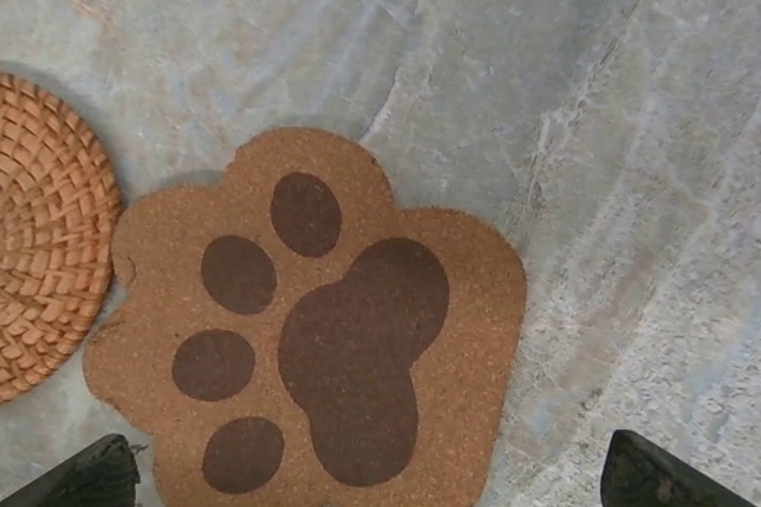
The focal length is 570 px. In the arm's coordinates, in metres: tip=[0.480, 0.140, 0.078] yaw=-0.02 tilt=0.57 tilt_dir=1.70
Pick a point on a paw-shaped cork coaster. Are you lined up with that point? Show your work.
Paw-shaped cork coaster: at (308, 345)
Going straight down, the gripper lands at: (391, 405)
Error right in the picture ≈ -0.022 m
Error up in the picture ≈ 0.017 m
Picture right, in the arm's axes = (cos(yaw), sin(yaw)) = (cos(-0.02), sin(-0.02)) = (1.000, -0.020)
Picture up, in the arm's axes = (-sin(yaw), cos(yaw)) = (0.020, 1.000)
Move = error right × picture right + error up × picture up = -0.022 × (1.000, -0.020) + 0.017 × (0.020, 1.000) = (-0.022, 0.017) m
Goal = tip + move = (0.480, 0.140) + (-0.022, 0.017) = (0.458, 0.157) m
Length of the move = √((-0.022)² + 0.017²) = 0.028 m
Lined up (within 0.02 m)? 0.028 ≥ 0.02, so no
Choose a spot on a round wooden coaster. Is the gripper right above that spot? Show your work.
Round wooden coaster: at (3, 174)
Going straight down, the gripper lands at: (391, 405)
Error right in the picture ≈ -0.118 m
Error up in the picture ≈ 0.069 m
Picture right, in the arm's axes = (cos(yaw), sin(yaw)) = (cos(-0.02), sin(-0.02)) = (1.000, -0.020)
Picture up, in the arm's axes = (-sin(yaw), cos(yaw)) = (0.020, 1.000)
Move = error right × picture right + error up × picture up = -0.118 × (1.000, -0.020) + 0.069 × (0.020, 1.000) = (-0.117, 0.071) m
Goal = tip + move = (0.480, 0.140) + (-0.117, 0.071) = (0.363, 0.211) m
Length of the move = √((-0.117)² + 0.071²) = 0.137 m
Lined up (within 0.02 m)? 0.137 ≥ 0.02, so no
